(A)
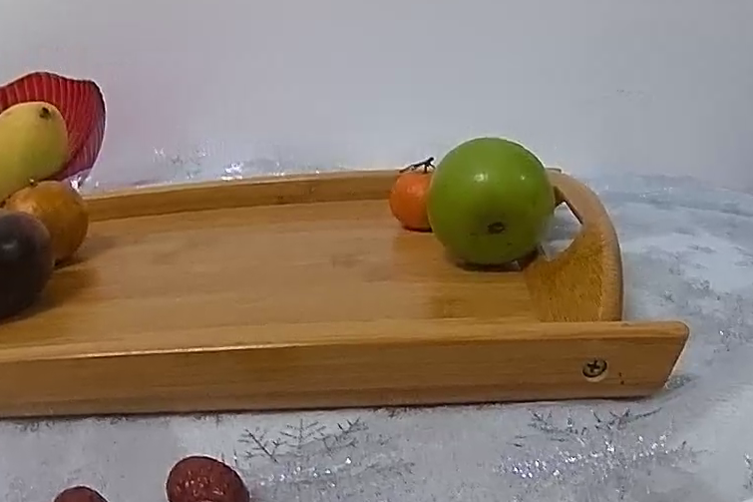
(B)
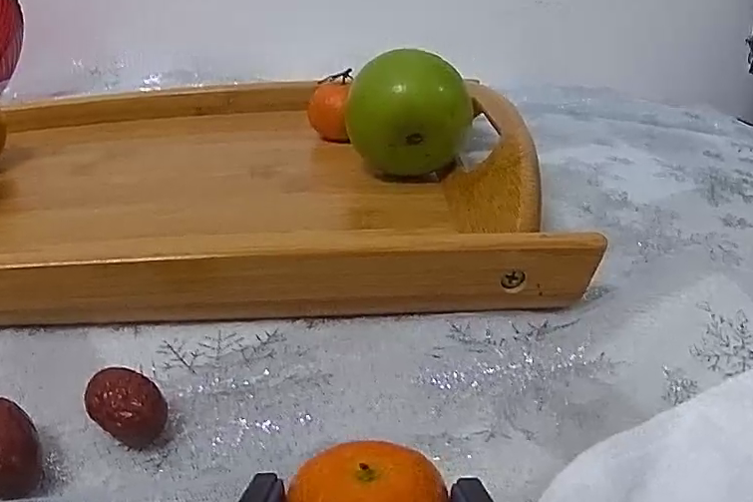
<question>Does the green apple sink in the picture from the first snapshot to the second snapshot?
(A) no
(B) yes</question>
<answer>A</answer>
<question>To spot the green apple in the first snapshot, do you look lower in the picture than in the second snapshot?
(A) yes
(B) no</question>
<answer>A</answer>
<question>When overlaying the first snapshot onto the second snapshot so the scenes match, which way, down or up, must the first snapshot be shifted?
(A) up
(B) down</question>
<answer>A</answer>
